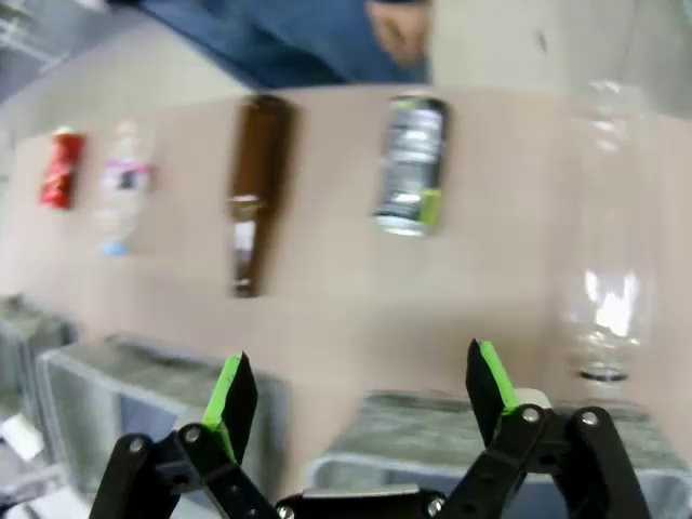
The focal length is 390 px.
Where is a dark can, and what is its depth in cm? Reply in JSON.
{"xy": [411, 164], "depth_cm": 30.1}
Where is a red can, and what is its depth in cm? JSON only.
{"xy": [61, 168], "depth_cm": 48.5}
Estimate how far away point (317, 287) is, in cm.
37.1
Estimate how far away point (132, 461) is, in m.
0.08
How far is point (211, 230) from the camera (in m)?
0.41
